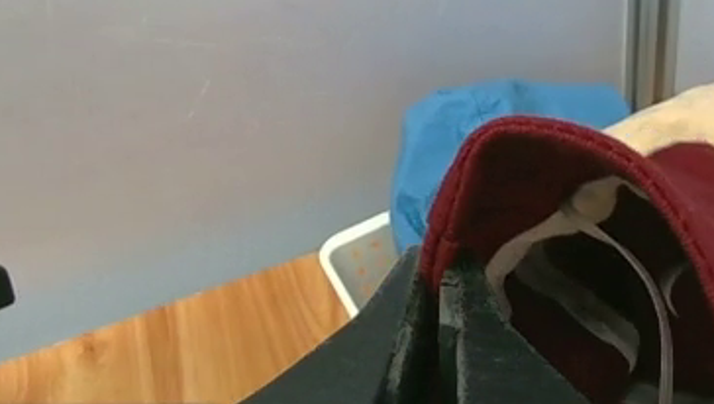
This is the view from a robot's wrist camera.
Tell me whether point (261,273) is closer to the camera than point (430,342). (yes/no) No.
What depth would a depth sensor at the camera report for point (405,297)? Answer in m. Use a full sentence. Seen from the camera, point (405,297) lies at a depth of 0.118 meters.
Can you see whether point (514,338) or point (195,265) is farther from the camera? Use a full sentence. As for point (514,338) and point (195,265), the farther away is point (195,265).
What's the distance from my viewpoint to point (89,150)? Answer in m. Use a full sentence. The image puts point (89,150) at a depth of 0.606 meters.
